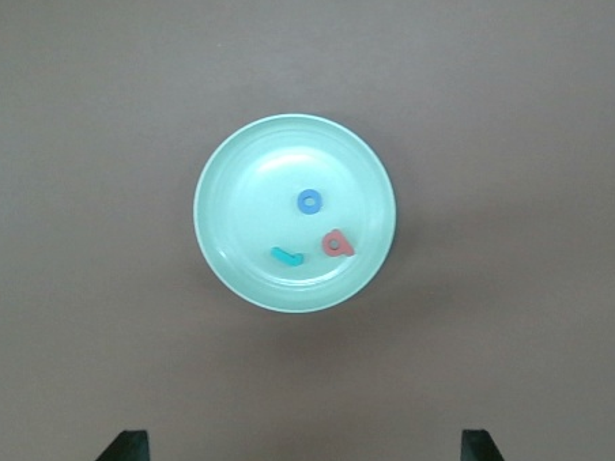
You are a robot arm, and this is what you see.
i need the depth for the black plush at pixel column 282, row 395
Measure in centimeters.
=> not visible
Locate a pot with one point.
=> not in view
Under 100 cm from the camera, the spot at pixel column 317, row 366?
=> yep
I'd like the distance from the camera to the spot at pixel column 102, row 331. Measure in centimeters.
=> 57.6
